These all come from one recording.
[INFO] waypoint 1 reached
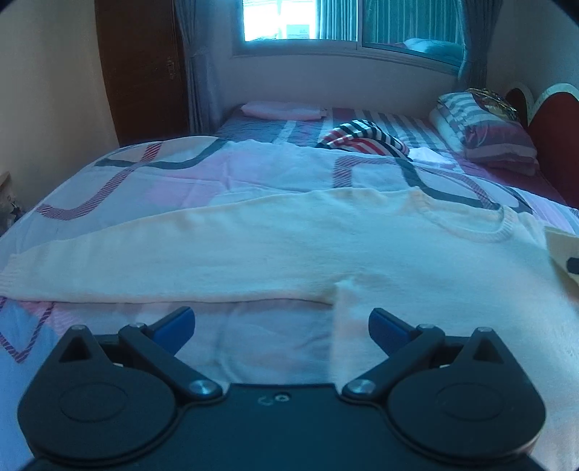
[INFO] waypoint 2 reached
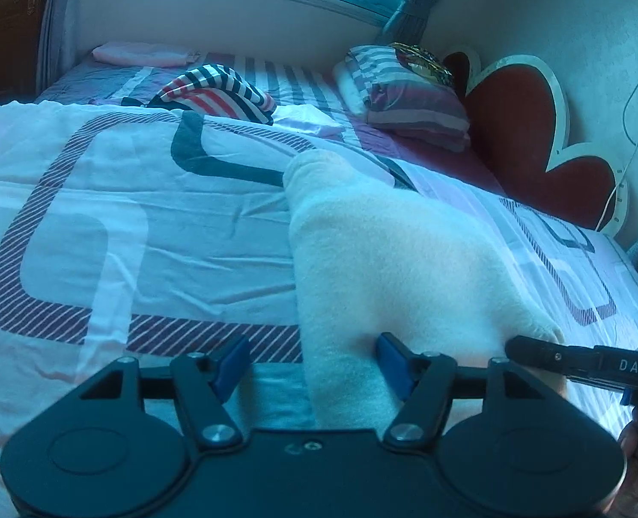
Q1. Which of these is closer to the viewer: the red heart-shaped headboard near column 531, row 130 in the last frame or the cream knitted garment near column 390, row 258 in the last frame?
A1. The cream knitted garment

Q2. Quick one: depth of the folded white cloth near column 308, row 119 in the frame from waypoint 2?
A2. 0.917 meters

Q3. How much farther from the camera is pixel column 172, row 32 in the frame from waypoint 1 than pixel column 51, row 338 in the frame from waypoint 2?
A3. 1.185 meters

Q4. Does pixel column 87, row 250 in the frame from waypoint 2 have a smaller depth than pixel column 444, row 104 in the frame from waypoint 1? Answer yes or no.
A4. Yes

